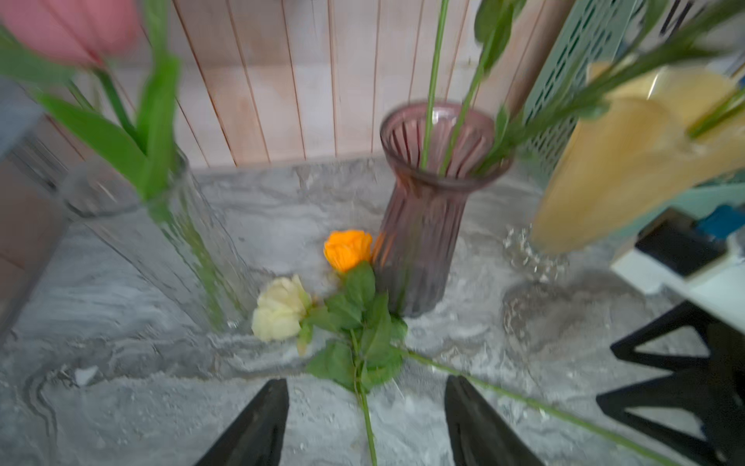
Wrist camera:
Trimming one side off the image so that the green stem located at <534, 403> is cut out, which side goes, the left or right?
Right.
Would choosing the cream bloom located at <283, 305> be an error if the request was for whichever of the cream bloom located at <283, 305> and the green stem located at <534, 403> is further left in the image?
No.
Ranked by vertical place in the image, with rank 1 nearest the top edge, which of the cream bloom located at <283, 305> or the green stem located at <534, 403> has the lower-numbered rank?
The cream bloom.
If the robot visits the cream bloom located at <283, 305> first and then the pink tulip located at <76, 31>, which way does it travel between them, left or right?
Left.
